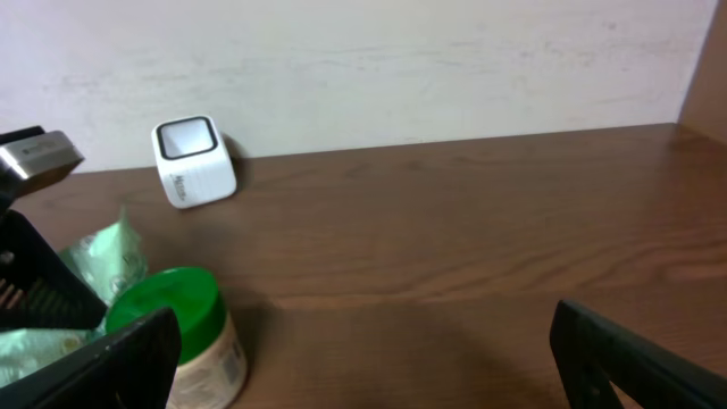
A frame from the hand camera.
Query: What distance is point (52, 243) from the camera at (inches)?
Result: I'd say 17.2 inches.
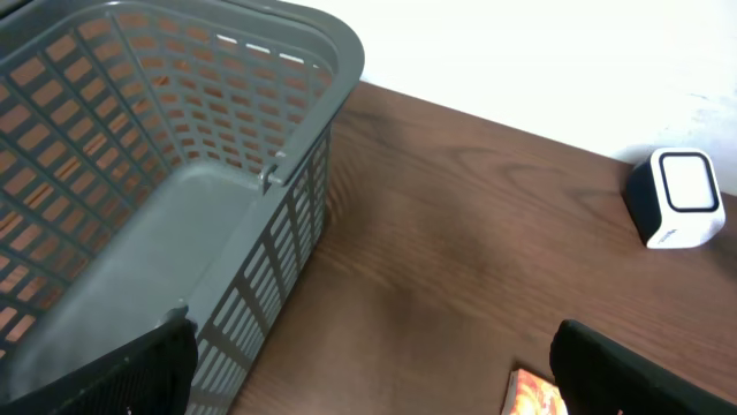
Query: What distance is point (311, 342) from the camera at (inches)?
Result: I'd say 17.4 inches.
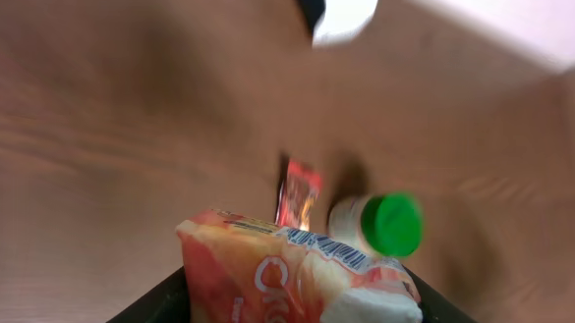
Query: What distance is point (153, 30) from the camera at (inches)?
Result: I'd say 12.7 inches.
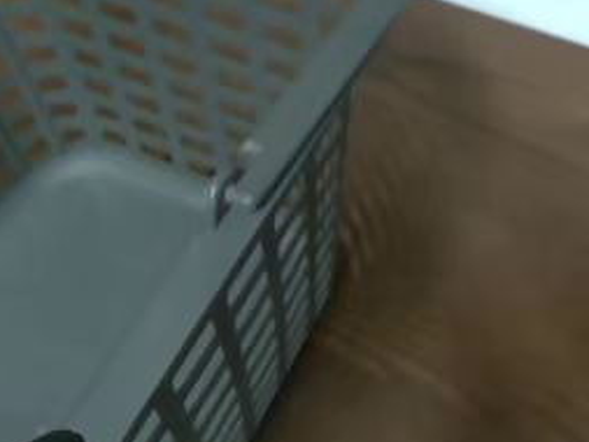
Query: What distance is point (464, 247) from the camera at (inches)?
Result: I'd say 21.1 inches.
